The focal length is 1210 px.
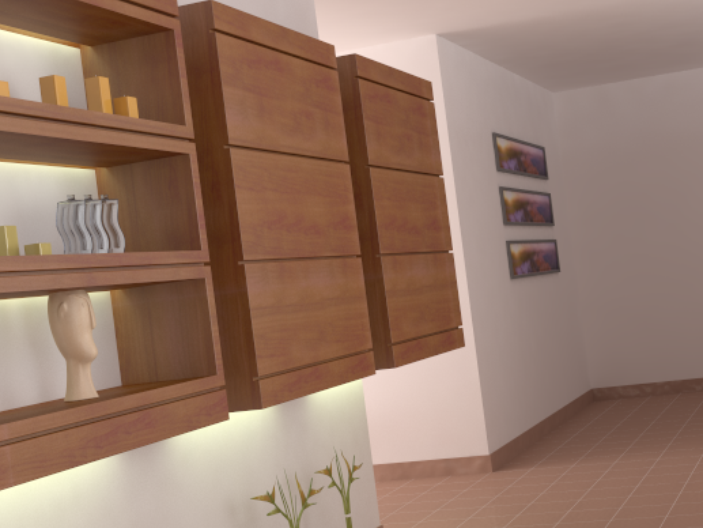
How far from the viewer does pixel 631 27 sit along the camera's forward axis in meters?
7.25

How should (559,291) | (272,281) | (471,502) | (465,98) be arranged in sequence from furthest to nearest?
(559,291) > (465,98) > (471,502) > (272,281)

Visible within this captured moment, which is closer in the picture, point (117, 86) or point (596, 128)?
point (117, 86)

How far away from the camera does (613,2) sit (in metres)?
6.47

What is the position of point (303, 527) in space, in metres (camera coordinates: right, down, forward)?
(-0.17, 0.98, 4.53)

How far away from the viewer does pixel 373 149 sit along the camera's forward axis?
464 centimetres

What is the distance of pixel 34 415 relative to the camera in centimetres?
266

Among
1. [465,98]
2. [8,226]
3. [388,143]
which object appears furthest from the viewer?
[465,98]

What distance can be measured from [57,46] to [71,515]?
125cm

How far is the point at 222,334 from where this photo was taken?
11.8 ft

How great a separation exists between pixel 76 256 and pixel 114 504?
3.11 feet

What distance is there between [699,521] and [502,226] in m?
3.17

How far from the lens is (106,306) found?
3429 millimetres

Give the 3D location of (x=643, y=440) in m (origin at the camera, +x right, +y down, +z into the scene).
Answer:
(1.76, 1.06, 7.12)

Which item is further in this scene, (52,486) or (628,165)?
(628,165)

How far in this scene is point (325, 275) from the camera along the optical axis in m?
4.08

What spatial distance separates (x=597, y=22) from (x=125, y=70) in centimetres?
421

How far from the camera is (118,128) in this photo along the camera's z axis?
3.05 metres

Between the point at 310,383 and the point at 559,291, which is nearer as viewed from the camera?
the point at 310,383

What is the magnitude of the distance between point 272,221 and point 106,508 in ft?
3.19

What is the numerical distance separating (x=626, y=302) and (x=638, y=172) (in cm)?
104

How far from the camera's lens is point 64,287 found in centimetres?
276

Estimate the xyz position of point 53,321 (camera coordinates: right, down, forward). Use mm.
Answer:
(-708, 138, 2988)
